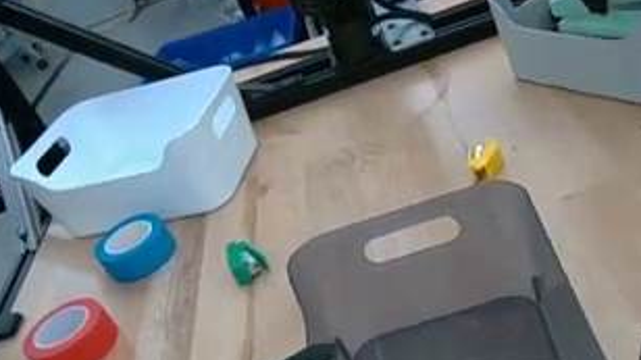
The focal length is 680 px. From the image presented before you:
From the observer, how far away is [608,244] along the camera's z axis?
408 mm

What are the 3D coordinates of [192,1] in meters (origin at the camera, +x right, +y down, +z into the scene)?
(-0.497, -0.709, 2.903)

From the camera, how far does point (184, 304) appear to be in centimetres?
52.8

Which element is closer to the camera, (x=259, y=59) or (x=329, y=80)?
(x=329, y=80)

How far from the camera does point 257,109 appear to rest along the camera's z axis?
75.8 cm

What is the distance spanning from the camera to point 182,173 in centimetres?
61.0

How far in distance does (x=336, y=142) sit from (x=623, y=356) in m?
0.376

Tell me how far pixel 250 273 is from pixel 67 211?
23.4 cm

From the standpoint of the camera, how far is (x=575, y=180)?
18.68 inches

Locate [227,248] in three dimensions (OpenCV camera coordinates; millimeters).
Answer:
(-70, 54, 537)

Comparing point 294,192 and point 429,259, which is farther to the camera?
point 294,192

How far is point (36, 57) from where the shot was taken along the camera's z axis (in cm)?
405.6

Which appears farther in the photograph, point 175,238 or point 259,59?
point 259,59

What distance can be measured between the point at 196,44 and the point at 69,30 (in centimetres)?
198.4

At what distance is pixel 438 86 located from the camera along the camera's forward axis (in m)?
0.676

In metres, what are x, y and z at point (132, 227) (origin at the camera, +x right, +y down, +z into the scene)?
(-0.157, 0.043, 0.602)

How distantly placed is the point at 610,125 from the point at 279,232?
0.919ft

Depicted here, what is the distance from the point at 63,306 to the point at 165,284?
75mm

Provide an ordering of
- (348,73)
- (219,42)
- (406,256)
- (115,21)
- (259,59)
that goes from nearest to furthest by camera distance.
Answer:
(406,256) → (348,73) → (259,59) → (219,42) → (115,21)

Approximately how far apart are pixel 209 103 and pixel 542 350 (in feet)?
1.238

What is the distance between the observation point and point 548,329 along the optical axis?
369mm

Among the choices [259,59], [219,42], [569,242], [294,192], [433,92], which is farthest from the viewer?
[219,42]

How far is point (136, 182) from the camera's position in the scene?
619mm
